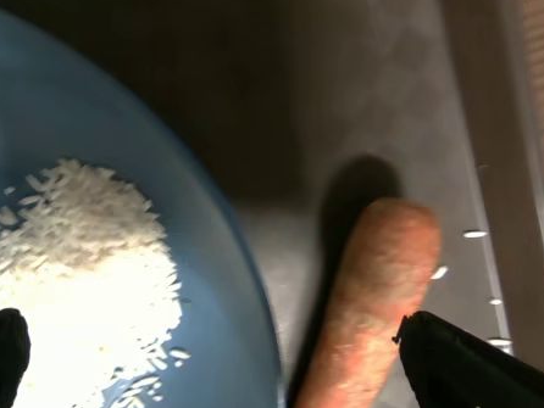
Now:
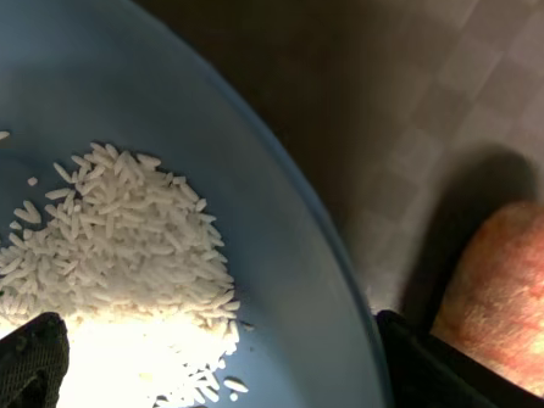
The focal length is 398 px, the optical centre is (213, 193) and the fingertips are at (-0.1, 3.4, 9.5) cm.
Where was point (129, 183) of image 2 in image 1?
[90, 189]
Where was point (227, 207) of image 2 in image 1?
[169, 209]
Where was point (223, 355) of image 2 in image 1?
[169, 329]
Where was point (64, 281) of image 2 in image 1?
[35, 272]
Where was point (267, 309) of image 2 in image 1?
[202, 288]
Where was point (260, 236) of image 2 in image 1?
[195, 231]
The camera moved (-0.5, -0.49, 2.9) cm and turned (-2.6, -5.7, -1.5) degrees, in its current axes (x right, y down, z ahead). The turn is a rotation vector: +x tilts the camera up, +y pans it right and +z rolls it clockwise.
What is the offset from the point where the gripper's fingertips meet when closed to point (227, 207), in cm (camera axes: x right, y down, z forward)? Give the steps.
In image 1: (169, 209)
Lens distortion: small
Corrected for the turn = (169, 209) rotated by (2.6, 5.7, 1.5) degrees = (209, 190)
Shift in x = 209 - 227 = -18 px
Pixels from centre = 209 - 213 = -4 px
Depth = (focal length * move right - pixels from centre * move ahead) / shift = (398 * (-0.5) - (-4) * 2.9) / (-18) = (-199 - (-11.6)) / (-18) = -187.4 / (-18) = 10.4 cm
Right of the camera = (x - centre x) * depth / focal length = (227 - 213) * 10.4 / 398 = 0.4 cm
Down from the camera = (y - centre y) * depth / focal length = (207 - 193) * 10.4 / 398 = 0.4 cm
From the fingertips = (right, down, depth) - fingertips = (0.4, 0.4, 10.4) - (-0.1, 3.4, 9.5) = (0.5, -3.0, 0.9) cm
Is that point where the fingertips would close? no
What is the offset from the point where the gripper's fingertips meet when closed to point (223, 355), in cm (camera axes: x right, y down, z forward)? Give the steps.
In image 1: (169, 329)
Lens distortion: small
Corrected for the turn = (169, 329) rotated by (2.6, 5.7, 1.5) degrees = (206, 308)
Shift in y = 308 - 355 = -47 px
Pixels from centre = 308 - 193 = 115 px
Depth = (focal length * move down - pixels from centre * move ahead) / shift = (398 * (-0.49) - 115 * 2.9) / (-47) = (-195.02 - 333.5) / (-47) = -528.52 / (-47) = 11.2 cm
Right of the camera = (x - centre x) * depth / focal length = (223 - 213) * 11.2 / 398 = 0.3 cm
Down from the camera = (y - centre y) * depth / focal length = (355 - 193) * 11.2 / 398 = 4.6 cm
From the fingertips = (right, down, depth) - fingertips = (0.3, 4.6, 11.2) - (-0.1, 3.4, 9.5) = (0.4, 1.2, 1.7) cm
Is that point where the fingertips would close? no
